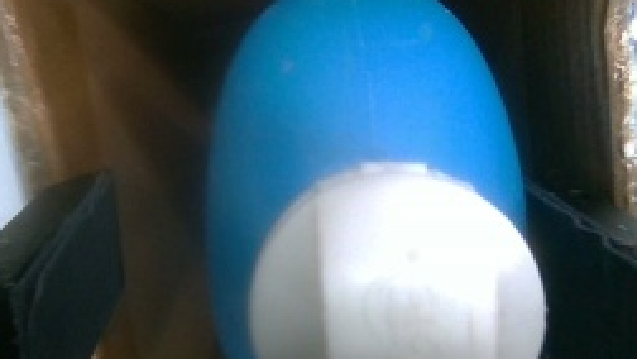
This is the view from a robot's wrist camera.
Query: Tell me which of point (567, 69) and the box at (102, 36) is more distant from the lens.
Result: That would be the box at (102, 36).
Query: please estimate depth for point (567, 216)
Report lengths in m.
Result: Somewhere near 0.080 meters.
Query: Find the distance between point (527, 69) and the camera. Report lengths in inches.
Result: Roughly 4.5 inches from the viewpoint.
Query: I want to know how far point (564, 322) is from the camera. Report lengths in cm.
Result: Roughly 8.4 centimeters.
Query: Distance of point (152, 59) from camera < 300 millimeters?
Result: Yes
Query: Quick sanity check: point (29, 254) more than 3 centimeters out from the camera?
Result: Yes
